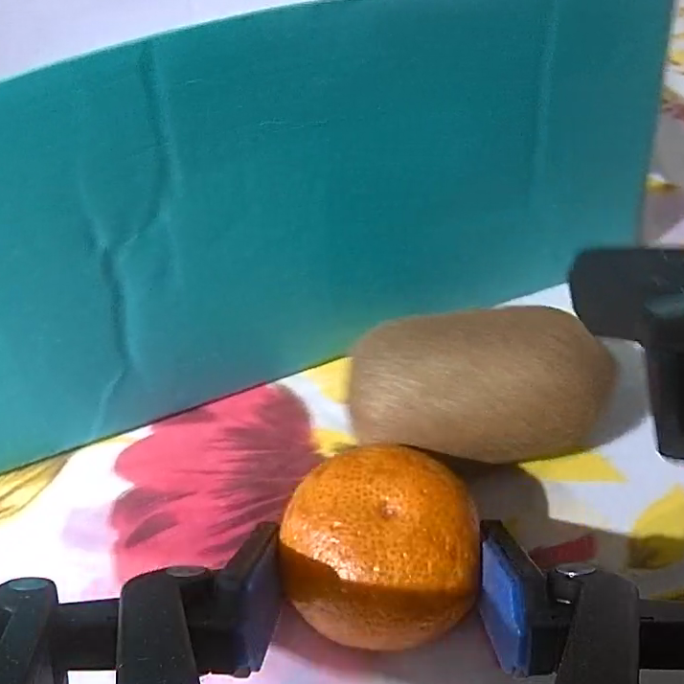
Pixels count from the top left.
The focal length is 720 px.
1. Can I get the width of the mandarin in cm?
3.7 centimeters, roughly.
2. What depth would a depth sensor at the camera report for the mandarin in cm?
Roughly 12.3 centimeters.
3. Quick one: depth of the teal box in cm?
I'd estimate 16.6 centimeters.
